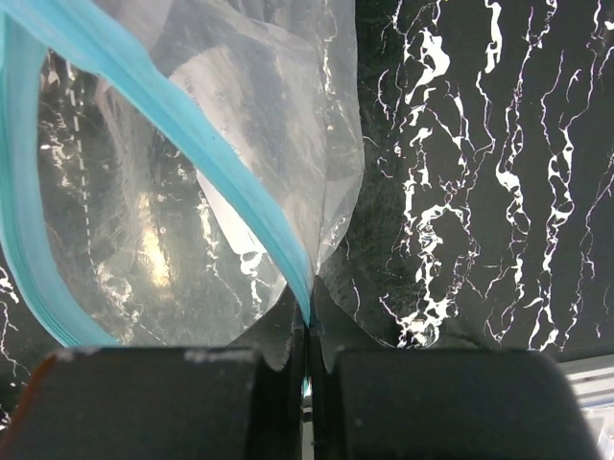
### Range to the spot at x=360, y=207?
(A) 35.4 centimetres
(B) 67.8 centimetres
(A) 35.4 centimetres

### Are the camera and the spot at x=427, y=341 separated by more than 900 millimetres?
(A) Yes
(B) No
(B) No

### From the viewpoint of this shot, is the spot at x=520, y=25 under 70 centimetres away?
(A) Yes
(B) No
(A) Yes

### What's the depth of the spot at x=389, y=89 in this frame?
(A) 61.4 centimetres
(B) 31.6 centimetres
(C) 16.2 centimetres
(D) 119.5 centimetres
(B) 31.6 centimetres

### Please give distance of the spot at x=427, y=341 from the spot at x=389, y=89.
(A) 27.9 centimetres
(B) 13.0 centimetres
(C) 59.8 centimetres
(A) 27.9 centimetres

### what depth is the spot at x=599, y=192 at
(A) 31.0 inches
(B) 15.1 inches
(B) 15.1 inches

